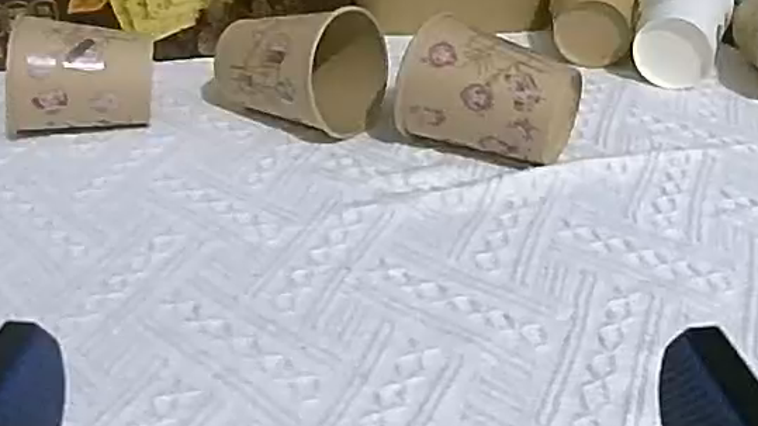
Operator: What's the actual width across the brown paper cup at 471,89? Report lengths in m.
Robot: 0.059 m.
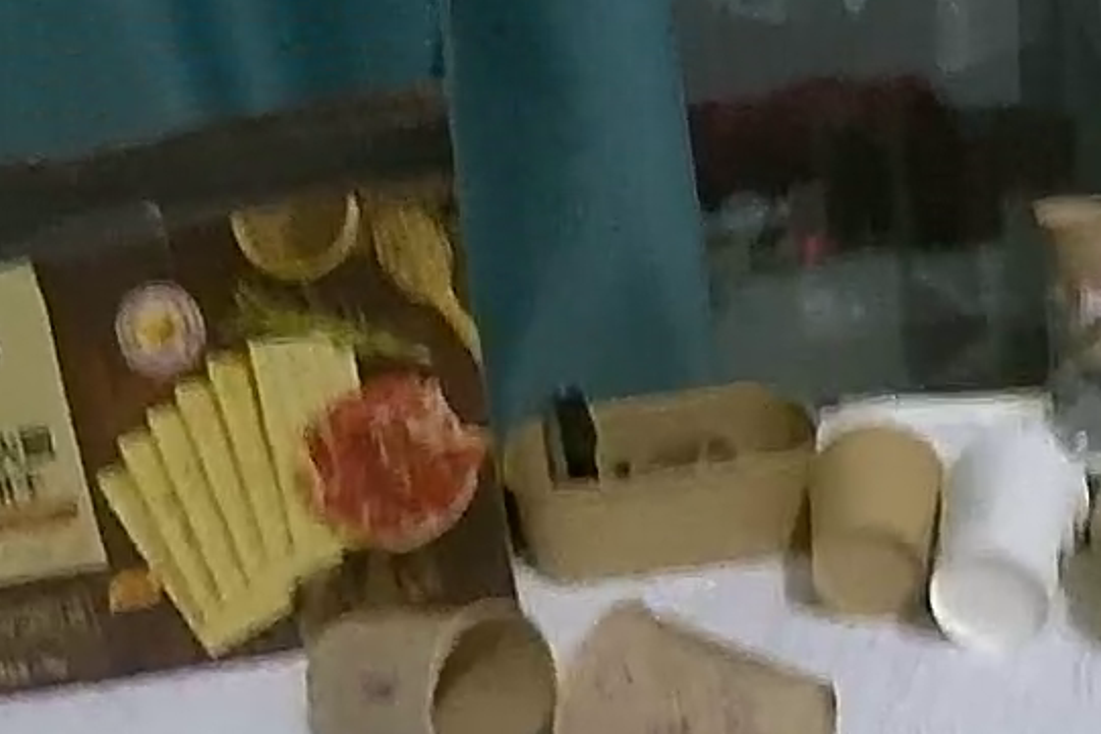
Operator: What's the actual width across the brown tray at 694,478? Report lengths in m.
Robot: 0.150 m.
